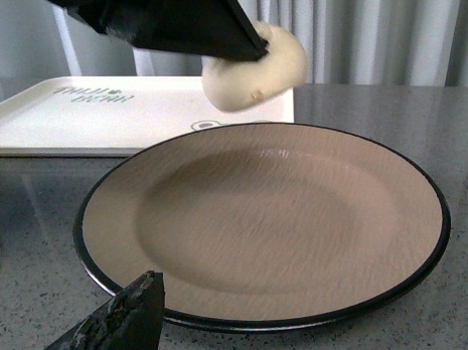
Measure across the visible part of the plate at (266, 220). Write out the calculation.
Physical size ≈ 20.5 cm
Opposite edges: (73, 233), (450, 221)
Apparent size = √((450 − 73)² + (233 − 221)²) = 377 px
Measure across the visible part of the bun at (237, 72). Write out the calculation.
Physical size ≈ 7.0 cm
Opposite edges: (203, 88), (300, 43)
Apparent size = √((300 − 203)² + (88 − 43)²) = 107 px
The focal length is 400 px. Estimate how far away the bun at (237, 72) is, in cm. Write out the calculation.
Depth = focal length × physical size ÷ apparent size = 400 × 7.0 ÷ 107 = 26.2 cm
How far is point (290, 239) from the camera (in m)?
0.266
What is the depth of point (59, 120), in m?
0.501
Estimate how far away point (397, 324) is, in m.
0.221
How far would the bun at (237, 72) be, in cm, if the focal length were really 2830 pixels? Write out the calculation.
Depth = focal length × physical size ÷ apparent size = 2830 × 7.0 ÷ 107 = 185.1 cm
